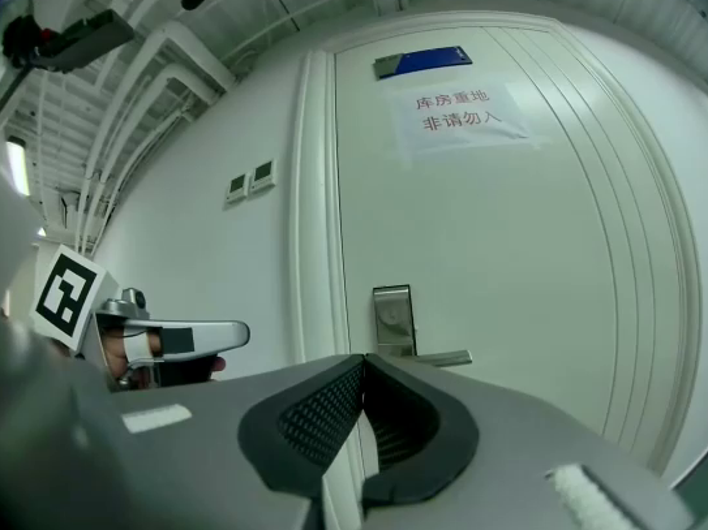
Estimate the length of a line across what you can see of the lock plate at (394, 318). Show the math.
True span ≈ 6.9 cm
Edge pixels: (374, 322), (412, 320)
Span in the image = sqrt((412 - 374)^2 + (322 - 320)^2) = 38 px
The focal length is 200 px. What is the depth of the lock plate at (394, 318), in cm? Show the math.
Distance = focal length * true span / span in the image = 200 * 6.9 / 38 = 36.3 cm
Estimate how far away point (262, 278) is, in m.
0.45
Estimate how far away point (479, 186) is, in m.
0.34
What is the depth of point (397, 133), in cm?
40.5
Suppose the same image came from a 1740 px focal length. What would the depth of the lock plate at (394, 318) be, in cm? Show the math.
Distance = focal length * true span / span in the image = 1740 * 6.9 / 38 = 315.9 cm
